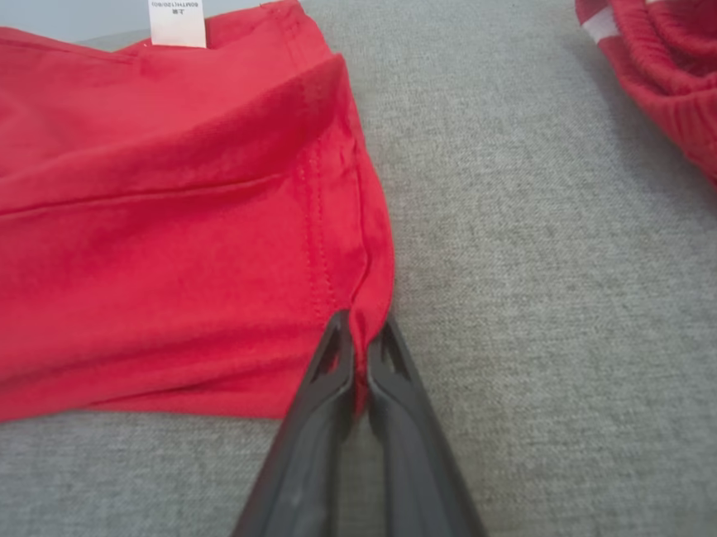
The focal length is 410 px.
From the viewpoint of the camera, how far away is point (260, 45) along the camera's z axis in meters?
0.21

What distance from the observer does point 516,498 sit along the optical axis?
74 mm

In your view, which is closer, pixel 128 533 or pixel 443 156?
pixel 128 533

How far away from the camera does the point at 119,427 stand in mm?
92

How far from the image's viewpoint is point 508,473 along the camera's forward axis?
0.08 metres

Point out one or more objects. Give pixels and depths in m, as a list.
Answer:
- red cloth (94, 254): 0.126 m

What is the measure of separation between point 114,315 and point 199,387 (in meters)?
0.03

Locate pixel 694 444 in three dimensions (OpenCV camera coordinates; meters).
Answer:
(0.069, 0.036, 0.076)

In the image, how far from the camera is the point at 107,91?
0.637 ft

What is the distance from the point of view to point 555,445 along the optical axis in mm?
79

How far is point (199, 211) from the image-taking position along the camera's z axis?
13.4 centimetres

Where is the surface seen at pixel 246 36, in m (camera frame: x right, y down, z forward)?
(-0.055, -0.115, 0.215)

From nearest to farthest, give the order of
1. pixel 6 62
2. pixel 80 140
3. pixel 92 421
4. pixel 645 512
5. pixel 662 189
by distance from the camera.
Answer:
pixel 645 512 → pixel 92 421 → pixel 662 189 → pixel 80 140 → pixel 6 62

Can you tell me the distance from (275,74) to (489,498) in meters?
0.19

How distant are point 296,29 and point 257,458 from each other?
203mm

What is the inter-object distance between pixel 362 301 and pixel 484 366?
3.3cm

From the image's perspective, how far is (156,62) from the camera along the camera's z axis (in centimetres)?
20.6

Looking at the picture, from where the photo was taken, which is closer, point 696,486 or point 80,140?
point 696,486
